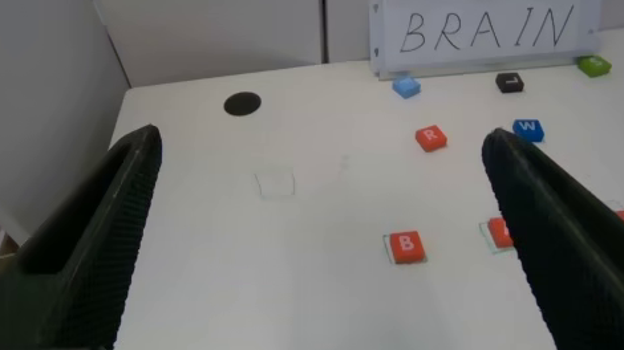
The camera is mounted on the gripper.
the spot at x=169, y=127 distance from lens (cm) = 63.8
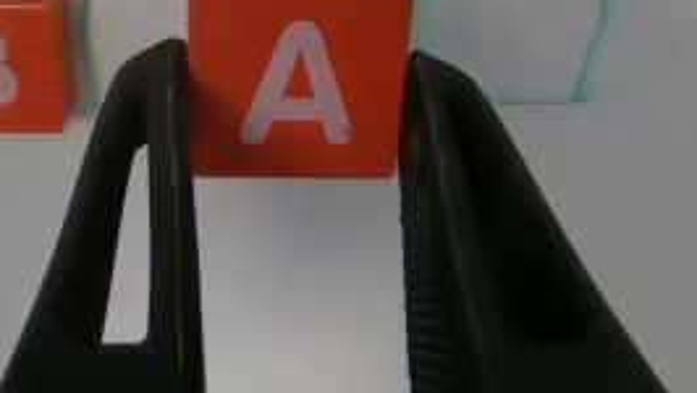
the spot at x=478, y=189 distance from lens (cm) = 10.4
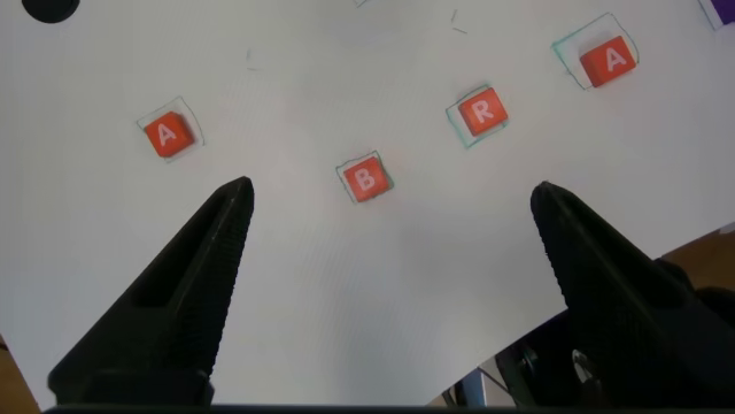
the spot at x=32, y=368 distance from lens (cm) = 35.4
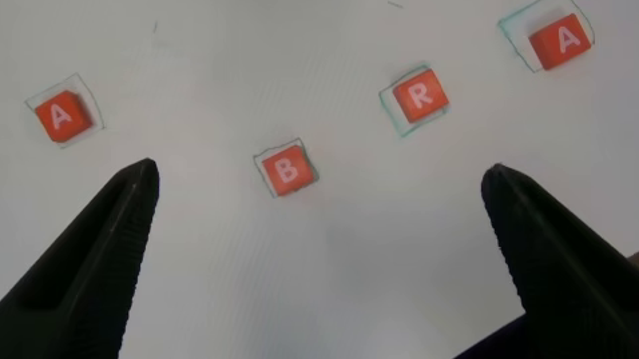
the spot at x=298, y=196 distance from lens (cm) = 33.8
